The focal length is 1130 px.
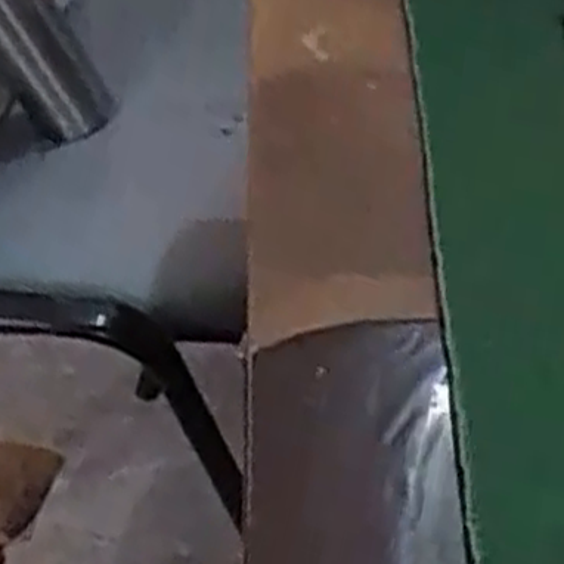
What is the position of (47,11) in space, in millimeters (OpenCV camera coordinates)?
(-179, -207, 855)

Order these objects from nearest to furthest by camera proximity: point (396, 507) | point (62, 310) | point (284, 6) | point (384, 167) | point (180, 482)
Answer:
point (396, 507)
point (384, 167)
point (284, 6)
point (62, 310)
point (180, 482)

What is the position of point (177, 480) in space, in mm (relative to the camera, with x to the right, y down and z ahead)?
(-109, 208, 1206)

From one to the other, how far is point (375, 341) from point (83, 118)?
47.5 cm

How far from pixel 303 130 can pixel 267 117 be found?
0.78 inches

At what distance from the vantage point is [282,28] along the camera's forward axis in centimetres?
62.1

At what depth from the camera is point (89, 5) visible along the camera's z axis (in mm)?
1054

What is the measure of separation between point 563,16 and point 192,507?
732 mm

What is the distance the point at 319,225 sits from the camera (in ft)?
1.713

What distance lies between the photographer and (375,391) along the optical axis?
46.3 cm

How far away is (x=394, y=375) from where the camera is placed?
1.543ft

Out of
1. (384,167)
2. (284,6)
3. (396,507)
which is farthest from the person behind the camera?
(284,6)

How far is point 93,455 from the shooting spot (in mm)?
1230

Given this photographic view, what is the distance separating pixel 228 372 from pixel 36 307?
5.61 inches

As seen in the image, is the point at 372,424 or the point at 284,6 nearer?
the point at 372,424

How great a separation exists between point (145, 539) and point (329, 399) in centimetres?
80.5

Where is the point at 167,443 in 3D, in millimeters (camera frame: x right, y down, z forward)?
(-120, 169, 1202)

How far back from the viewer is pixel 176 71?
1000 millimetres

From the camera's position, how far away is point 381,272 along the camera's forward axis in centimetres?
50.3

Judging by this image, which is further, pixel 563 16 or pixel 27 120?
pixel 27 120

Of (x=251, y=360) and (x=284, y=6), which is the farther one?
(x=284, y=6)

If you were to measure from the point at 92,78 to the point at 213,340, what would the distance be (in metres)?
0.253

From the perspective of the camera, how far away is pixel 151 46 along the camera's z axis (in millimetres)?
1022
